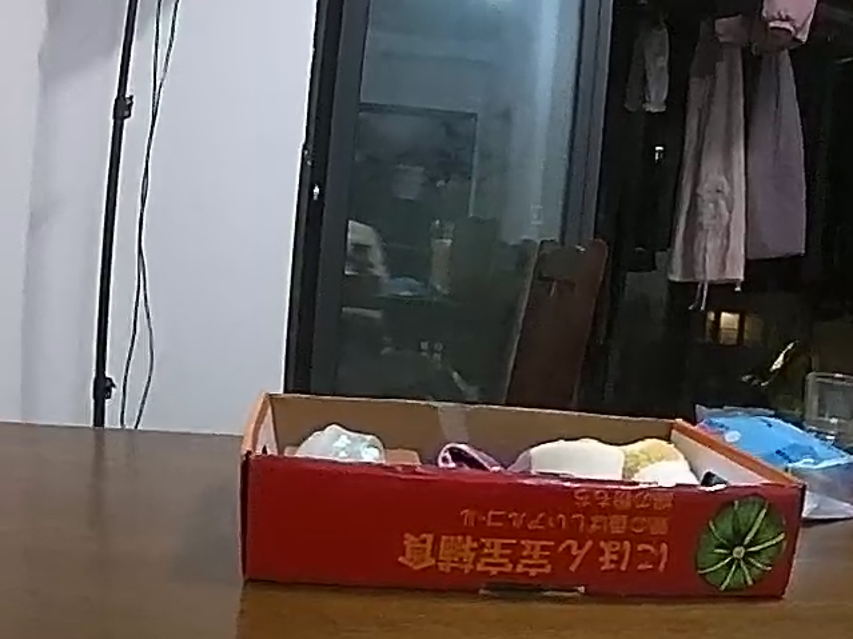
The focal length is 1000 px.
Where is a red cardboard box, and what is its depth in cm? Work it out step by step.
Location: (317, 520)
Endpoints: (242, 486), (799, 514)
Size in the image = √((799 − 242)² + (514 − 486)²) = 558 px
True size ≈ 32.0 cm
Distance = focal length × true size ÷ size in the image = 1000 × 32.0 ÷ 558 = 57.3 cm
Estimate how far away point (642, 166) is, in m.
3.571
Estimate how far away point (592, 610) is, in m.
0.540
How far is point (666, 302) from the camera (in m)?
3.799
